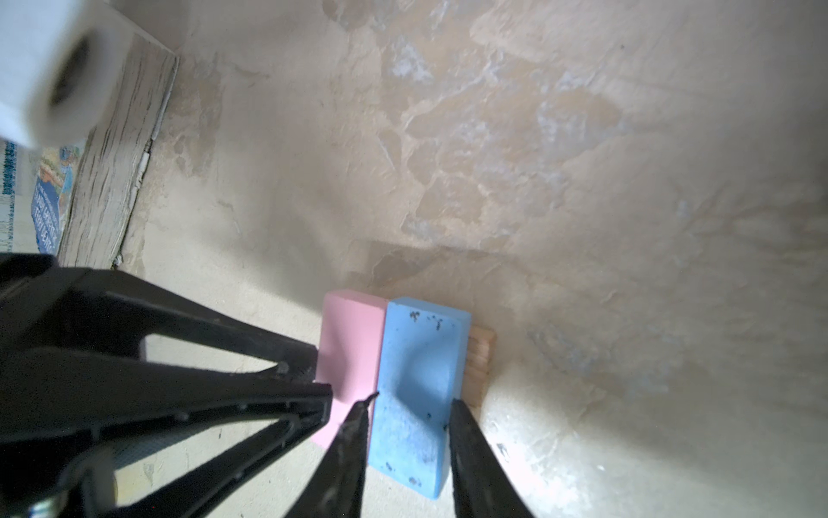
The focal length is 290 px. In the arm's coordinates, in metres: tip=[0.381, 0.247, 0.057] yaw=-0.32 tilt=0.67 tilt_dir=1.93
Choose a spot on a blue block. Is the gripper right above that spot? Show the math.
Blue block: pixel (427, 330)
Where the gripper would land: (419, 408)
Offset right in the image ≈ 0.004 m
Offset up in the image ≈ 0.027 m
Image right, in the arm's axes = (cos(yaw), sin(yaw)) = (cos(-0.32), sin(-0.32)) = (0.949, -0.315)
Image up, in the arm's axes = (-sin(yaw), cos(yaw)) = (0.315, 0.949)
Move = offset right · image right + offset up · image up = 0.004 · (0.949, -0.315) + 0.027 · (0.315, 0.949) = (0.012, 0.024) m
Target = tip + move = (0.381, 0.247) + (0.012, 0.024) = (0.393, 0.271) m
Length of the move = √(0.012² + 0.024²) = 0.027 m
Lined up (within 0.02 m)? 0.027 ≥ 0.02, so no
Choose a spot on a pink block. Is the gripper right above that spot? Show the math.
Pink block: pixel (352, 310)
Where the gripper would land: (419, 408)
Offset right in the image ≈ -0.028 m
Offset up in the image ≈ 0.032 m
Image right, in the arm's axes = (cos(yaw), sin(yaw)) = (cos(-0.32), sin(-0.32)) = (0.949, -0.315)
Image up, in the arm's axes = (-sin(yaw), cos(yaw)) = (0.315, 0.949)
Move = offset right · image right + offset up · image up = -0.028 · (0.949, -0.315) + 0.032 · (0.315, 0.949) = (-0.016, 0.039) m
Target = tip + move = (0.381, 0.247) + (-0.016, 0.039) = (0.365, 0.286) m
Length of the move = √((-0.016)² + 0.039²) = 0.042 m
Lined up (within 0.02 m)? 0.042 ≥ 0.02, so no
